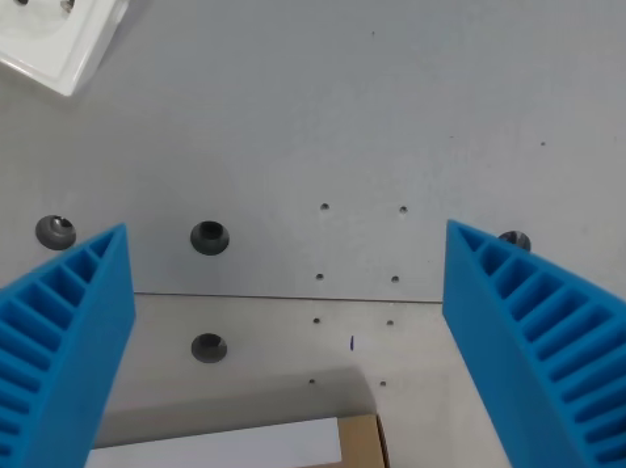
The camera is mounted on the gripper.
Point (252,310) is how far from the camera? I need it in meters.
~0.38 m.

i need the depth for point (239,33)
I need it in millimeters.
~326 mm.

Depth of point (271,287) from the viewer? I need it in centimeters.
~38 cm.

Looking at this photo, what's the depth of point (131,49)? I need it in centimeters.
~33 cm.

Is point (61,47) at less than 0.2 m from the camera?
Nope.

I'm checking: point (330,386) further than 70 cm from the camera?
Nope.

